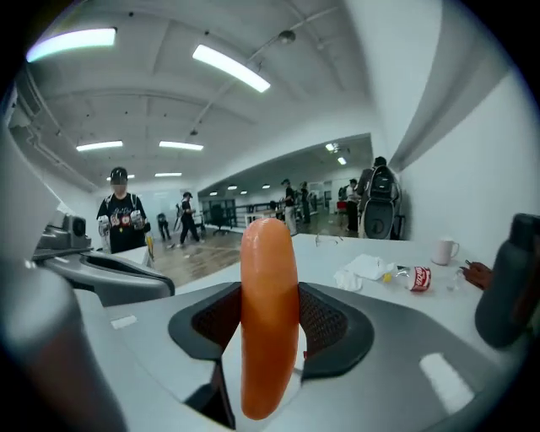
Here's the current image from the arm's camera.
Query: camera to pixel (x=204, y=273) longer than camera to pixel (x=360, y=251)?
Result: Yes
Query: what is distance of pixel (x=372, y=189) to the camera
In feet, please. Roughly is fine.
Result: ~4 feet
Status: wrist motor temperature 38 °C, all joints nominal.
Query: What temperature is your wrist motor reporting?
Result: My wrist motor is reporting 38 °C.
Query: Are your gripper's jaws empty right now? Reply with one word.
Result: No
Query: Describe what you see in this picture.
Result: A gripper holds an orange, sausage-shaped object over a white table with a mug, a plastic bottle and a dark bottle, while people stand in a large bright room behind it.
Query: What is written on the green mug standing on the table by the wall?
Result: The mug is white, not green.
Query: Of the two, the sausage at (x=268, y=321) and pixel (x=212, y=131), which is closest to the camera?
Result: The sausage at (x=268, y=321)
